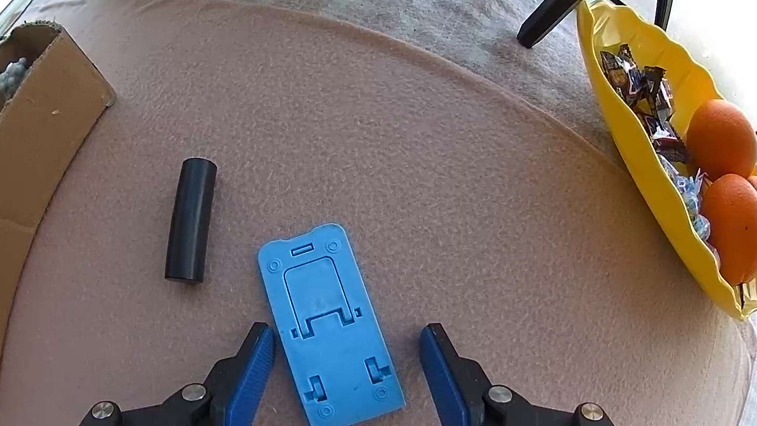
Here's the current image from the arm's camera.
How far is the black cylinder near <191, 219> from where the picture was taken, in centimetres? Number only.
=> 12.1
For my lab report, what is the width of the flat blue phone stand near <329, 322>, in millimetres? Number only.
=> 37
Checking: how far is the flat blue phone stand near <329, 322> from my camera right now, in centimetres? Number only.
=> 11.7
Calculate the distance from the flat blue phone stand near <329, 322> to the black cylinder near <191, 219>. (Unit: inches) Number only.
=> 2.7
